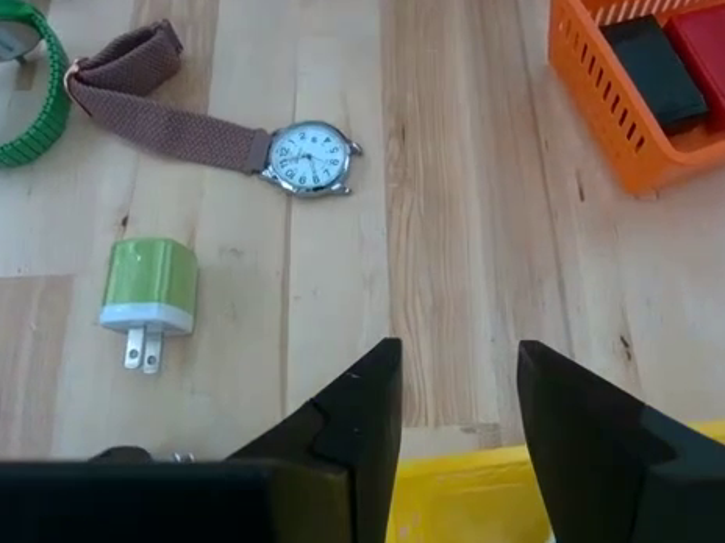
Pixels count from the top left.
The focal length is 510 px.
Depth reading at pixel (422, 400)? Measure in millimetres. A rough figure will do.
211 millimetres

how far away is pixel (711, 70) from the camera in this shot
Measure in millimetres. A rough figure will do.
228 millimetres

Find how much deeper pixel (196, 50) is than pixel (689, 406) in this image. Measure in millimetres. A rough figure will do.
77 millimetres

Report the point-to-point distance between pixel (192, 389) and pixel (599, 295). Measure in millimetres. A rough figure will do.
181 millimetres

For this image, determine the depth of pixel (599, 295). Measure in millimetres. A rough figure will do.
219 millimetres

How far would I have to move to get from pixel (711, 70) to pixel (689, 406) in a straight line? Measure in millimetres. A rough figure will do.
159 millimetres

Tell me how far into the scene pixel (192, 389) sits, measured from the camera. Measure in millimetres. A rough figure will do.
220 millimetres

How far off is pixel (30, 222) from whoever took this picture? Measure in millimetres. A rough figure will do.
251 millimetres

